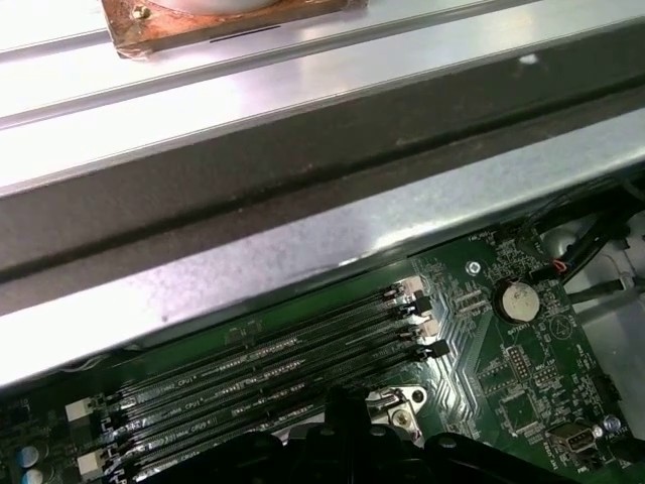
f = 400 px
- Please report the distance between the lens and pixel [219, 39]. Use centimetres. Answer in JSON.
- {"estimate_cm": 24.0}
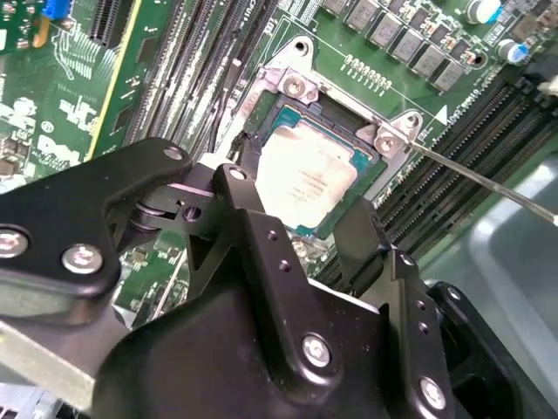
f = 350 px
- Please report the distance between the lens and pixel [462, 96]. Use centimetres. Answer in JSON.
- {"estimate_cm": 14.2}
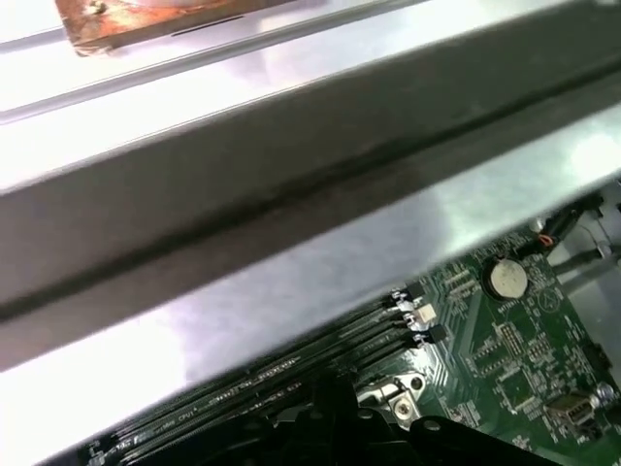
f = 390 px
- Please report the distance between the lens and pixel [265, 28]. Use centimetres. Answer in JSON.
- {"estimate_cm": 23.1}
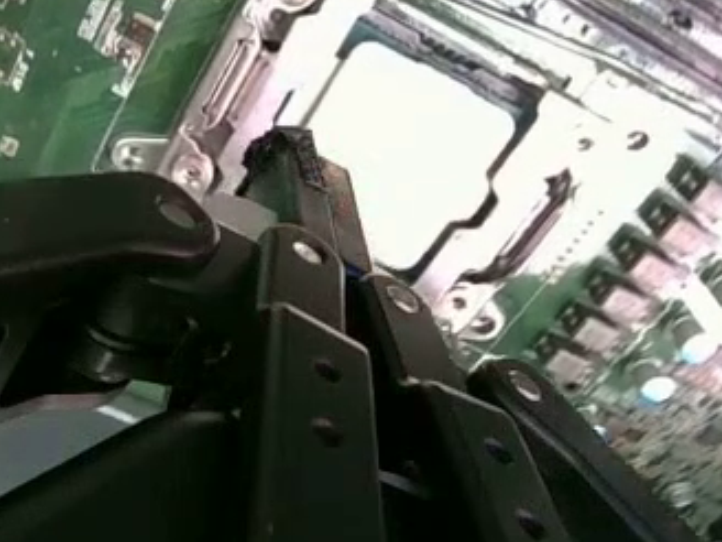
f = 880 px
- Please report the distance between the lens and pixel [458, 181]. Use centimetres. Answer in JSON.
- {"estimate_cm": 19.2}
